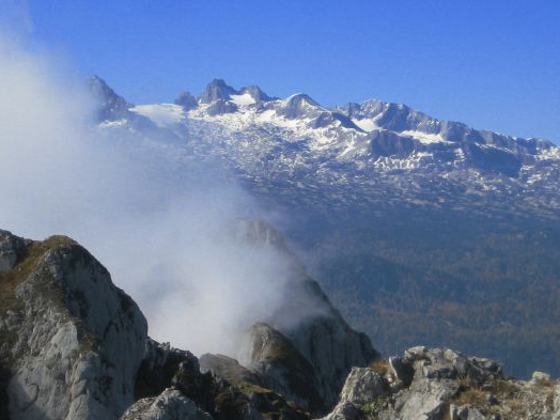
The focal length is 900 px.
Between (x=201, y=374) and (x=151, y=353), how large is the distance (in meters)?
4.30

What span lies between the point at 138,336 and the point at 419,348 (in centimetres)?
3788

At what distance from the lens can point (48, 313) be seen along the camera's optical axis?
56.0 metres

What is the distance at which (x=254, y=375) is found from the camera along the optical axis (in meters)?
77.5

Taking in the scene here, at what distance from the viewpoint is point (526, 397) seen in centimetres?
1994

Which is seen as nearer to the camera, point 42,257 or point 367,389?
point 367,389

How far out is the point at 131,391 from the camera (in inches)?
2167

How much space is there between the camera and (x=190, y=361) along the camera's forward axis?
58.8 metres

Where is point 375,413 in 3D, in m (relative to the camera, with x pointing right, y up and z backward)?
(2.46, -5.22, -22.97)

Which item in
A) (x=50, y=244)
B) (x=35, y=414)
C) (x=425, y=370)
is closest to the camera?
(x=425, y=370)

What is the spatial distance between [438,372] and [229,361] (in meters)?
58.3

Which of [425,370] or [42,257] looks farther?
[42,257]

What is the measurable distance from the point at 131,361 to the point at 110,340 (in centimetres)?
193

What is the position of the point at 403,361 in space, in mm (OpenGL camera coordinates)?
(3324, -4092, -24113)

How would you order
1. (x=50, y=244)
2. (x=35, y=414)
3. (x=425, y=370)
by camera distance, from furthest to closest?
(x=50, y=244)
(x=35, y=414)
(x=425, y=370)

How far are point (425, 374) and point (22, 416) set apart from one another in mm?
35104

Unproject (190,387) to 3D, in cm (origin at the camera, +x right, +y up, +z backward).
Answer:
(-547, -1091, -5522)

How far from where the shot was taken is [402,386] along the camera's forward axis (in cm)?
2350

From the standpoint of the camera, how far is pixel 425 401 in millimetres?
21048

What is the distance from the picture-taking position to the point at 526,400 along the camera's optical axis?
19.7 meters

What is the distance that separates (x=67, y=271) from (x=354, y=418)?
39217 mm

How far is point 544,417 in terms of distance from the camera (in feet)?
60.3
